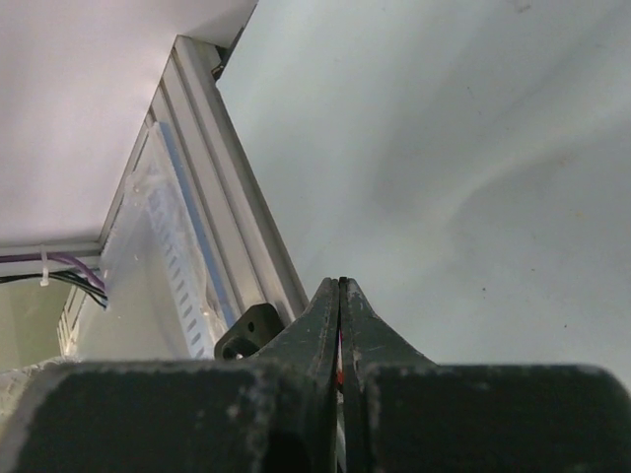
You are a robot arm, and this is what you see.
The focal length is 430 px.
Which of the spot at pixel (443,58) or the spot at pixel (196,50) is the shorter distance from the camera? Reply in plain English.

The spot at pixel (443,58) sits closer.

Which of the spot at pixel (136,322) or the spot at pixel (375,214) is the shorter distance from the camera? Reply in plain English.

The spot at pixel (375,214) sits closer.

Which of the spot at pixel (93,301) or the spot at pixel (317,90) is the shorter distance from the camera? Reply in plain English.

The spot at pixel (317,90) sits closer.

What depth would a depth sensor at the camera report for the spot at pixel (14,253)? (Unit: metres) Reply in plain English.

0.450 meters.

Between the spot at pixel (375,214) and the spot at pixel (136,322), how far is it? (Unit: metres) Reply in plain English.

Straight line: 0.314 meters.

how far the spot at pixel (317,90) from the spot at pixel (14,253)
(Unit: metres) Reply in plain English.

I'd say 0.403 meters.

